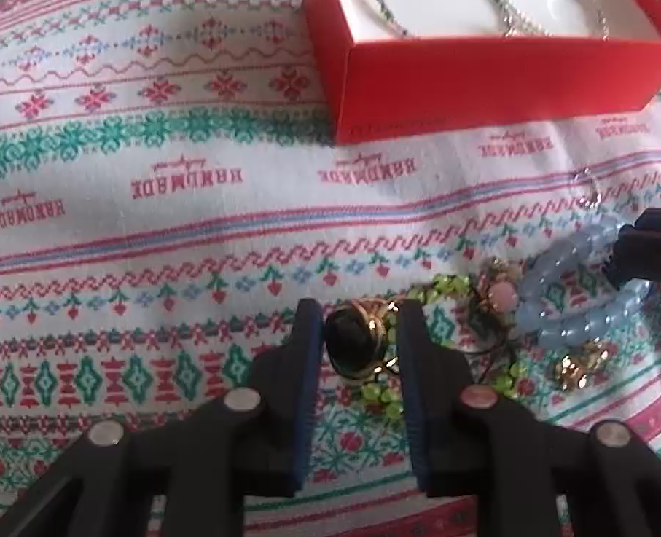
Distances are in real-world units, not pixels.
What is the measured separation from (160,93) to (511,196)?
153mm

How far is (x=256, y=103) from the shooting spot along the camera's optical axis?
175 millimetres

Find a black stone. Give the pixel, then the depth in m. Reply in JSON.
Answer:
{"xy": [353, 347], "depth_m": 0.116}

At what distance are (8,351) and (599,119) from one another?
287 millimetres

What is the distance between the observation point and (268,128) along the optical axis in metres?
0.172

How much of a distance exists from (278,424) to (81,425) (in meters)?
0.095

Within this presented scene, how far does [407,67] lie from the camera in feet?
0.451

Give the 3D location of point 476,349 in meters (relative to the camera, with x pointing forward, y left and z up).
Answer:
(0.154, -0.052, -0.030)

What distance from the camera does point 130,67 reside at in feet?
0.557

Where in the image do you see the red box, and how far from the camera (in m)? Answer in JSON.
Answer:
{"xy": [491, 86], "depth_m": 0.155}

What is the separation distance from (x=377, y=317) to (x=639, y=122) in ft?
0.636

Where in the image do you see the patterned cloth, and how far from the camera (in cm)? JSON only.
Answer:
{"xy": [83, 124], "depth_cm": 15.1}

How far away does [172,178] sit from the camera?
152mm

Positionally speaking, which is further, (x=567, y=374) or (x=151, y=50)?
(x=151, y=50)

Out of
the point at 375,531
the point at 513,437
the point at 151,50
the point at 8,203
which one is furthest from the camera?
the point at 151,50

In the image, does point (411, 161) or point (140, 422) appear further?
point (411, 161)

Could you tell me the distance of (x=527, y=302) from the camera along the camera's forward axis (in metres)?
0.160

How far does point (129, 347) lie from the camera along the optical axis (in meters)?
0.143

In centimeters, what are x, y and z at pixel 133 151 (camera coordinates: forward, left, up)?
(15.1, 7.4, 4.1)

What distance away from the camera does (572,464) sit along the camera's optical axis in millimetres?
66
